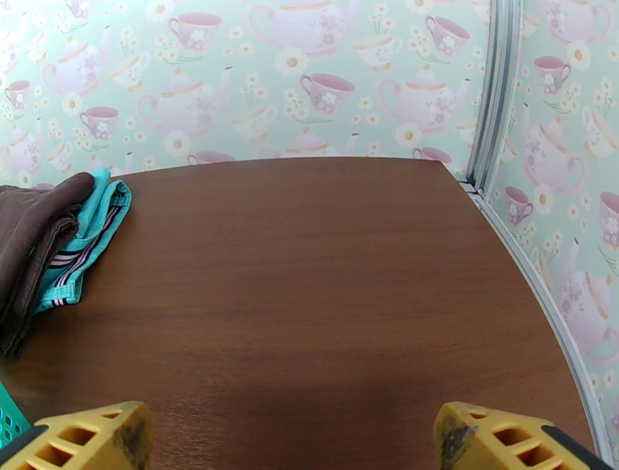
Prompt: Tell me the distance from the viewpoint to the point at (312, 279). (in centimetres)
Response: 26.6 centimeters.

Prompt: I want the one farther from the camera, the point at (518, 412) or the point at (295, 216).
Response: The point at (295, 216).

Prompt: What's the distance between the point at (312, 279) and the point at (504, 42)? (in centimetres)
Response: 41.1 centimeters.

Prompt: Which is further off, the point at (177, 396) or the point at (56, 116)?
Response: The point at (56, 116).

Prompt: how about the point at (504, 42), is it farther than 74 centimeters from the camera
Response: Nope.

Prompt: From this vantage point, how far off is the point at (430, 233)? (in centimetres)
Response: 31.1 centimeters.

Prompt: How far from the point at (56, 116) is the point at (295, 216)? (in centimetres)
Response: 41.0 centimeters.

